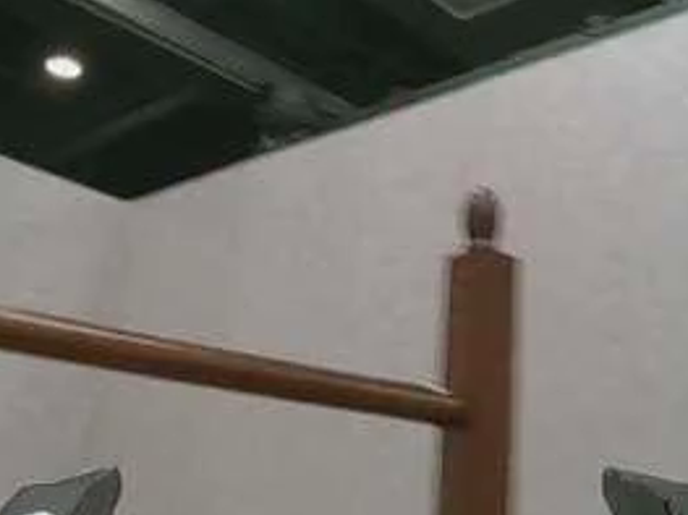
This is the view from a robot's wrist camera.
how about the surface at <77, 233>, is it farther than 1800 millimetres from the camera yes
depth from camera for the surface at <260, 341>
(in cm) It's about 216.6 centimetres away.
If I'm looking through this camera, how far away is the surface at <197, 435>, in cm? About 225.3 centimetres.
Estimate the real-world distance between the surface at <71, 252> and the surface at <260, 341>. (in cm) About 70.3 centimetres apart.
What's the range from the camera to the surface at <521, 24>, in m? Approximately 4.541 metres.
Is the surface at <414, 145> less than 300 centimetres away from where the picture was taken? yes
